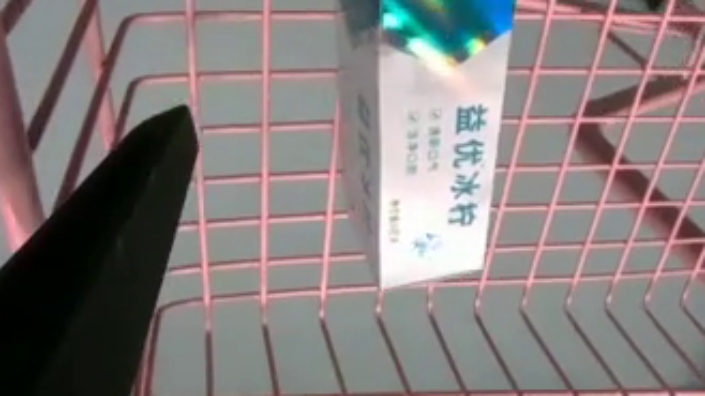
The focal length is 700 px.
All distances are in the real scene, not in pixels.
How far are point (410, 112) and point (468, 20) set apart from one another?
32mm

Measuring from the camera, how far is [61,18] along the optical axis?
84.2 centimetres

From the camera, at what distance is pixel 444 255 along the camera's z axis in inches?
9.51

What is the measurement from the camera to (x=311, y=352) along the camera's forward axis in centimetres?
127.2

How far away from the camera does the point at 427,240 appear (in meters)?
0.235

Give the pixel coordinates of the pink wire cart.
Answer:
(46, 9)

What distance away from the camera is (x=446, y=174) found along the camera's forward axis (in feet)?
0.716

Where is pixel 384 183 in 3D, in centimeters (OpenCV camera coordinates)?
(0.9, -0.4, 21.4)

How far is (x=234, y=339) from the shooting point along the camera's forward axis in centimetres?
124.1

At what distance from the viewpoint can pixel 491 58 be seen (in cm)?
19.4

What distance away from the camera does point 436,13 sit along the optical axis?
0.180m

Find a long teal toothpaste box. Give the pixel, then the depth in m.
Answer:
(431, 95), 0.197 m

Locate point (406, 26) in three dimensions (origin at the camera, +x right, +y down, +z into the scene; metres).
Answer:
(0.013, -0.044, 0.180)
